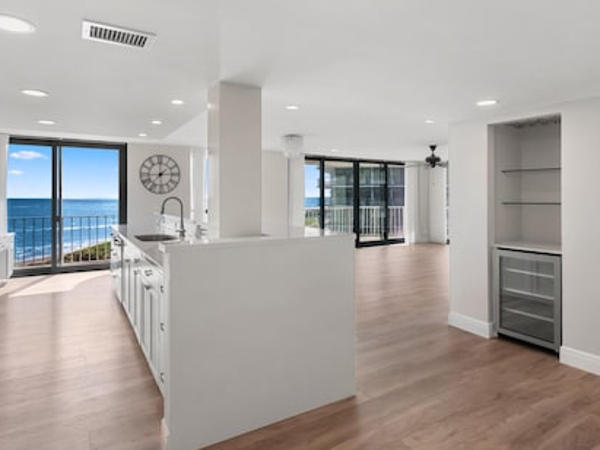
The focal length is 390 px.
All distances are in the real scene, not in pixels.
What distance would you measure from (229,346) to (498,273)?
2928 mm

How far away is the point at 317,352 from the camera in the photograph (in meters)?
2.65

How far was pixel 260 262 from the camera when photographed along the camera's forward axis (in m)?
2.38

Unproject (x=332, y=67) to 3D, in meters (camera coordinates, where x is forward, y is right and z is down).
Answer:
(2.42, 0.20, -1.01)

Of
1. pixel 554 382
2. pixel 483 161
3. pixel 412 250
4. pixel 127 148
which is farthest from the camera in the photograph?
pixel 412 250

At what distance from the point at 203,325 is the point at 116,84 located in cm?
188

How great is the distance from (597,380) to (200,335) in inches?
120

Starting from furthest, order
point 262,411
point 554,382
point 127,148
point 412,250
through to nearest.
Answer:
point 412,250, point 127,148, point 554,382, point 262,411

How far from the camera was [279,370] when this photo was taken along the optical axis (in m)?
2.49

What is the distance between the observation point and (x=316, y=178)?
908cm

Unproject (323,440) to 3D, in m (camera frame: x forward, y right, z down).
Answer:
(2.32, 0.13, 1.20)

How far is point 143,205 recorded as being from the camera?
6543 mm

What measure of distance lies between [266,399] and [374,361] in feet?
4.08

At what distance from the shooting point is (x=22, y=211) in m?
6.12

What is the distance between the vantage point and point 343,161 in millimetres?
9391

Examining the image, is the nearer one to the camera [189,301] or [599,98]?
[189,301]

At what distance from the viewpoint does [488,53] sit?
216 cm

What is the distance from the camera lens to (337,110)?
3.83 metres

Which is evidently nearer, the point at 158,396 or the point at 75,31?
the point at 75,31

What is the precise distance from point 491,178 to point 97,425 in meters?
3.88

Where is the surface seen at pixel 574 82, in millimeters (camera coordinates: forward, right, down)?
(2752, 1939, -1018)

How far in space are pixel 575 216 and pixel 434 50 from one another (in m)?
2.21

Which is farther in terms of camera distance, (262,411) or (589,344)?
(589,344)
